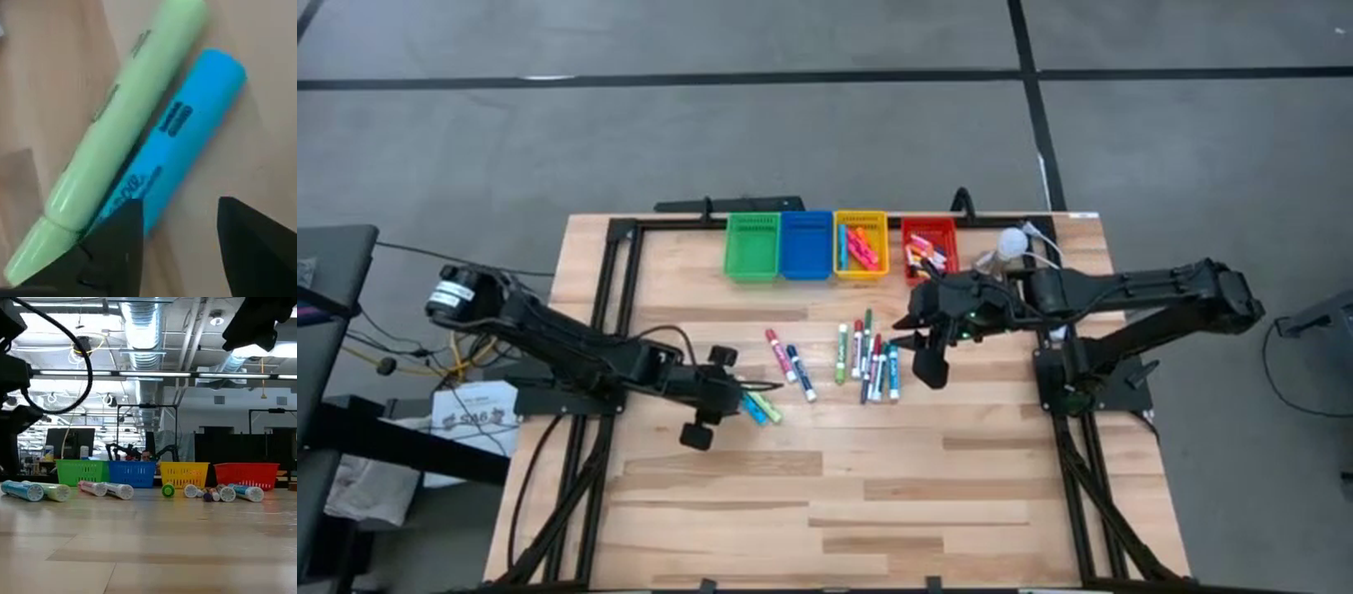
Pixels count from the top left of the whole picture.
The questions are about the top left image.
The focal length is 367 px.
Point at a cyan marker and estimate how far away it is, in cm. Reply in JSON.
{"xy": [170, 149], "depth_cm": 11.9}
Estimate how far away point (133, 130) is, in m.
0.125
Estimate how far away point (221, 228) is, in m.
0.102
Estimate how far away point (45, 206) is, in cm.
12.7
